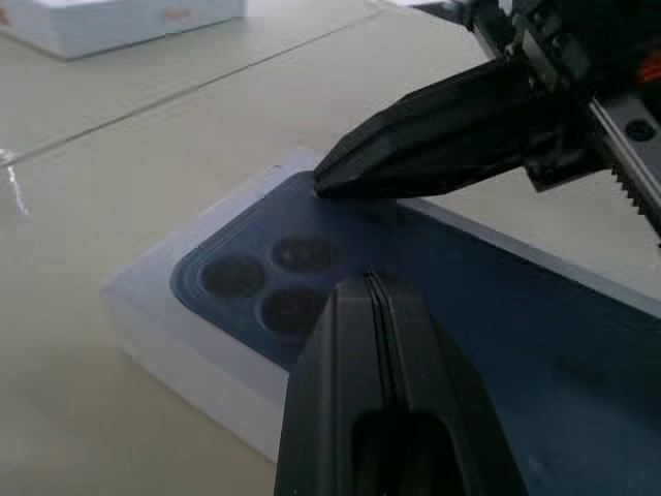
Prompt: What depth does the camera see the point at <239, 307> at? No need to be exact.
Response: Around 0.10 meters.

Prompt: I need to know which is nearer the camera, the point at <568, 451> or the point at <500, 121>.
Response: The point at <568, 451>, it seems.

Prompt: Find the depth of the point at <372, 202>. No need to be exact.
Response: I'd say 0.14 meters.

Prompt: Give the depth of the point at <521, 151> relative to the camera. No need to be exact.
Response: 0.12 meters from the camera.

Prompt: distance from camera to the point at <399, 391>? No need to be exact.
Response: Somewhere near 0.06 meters.

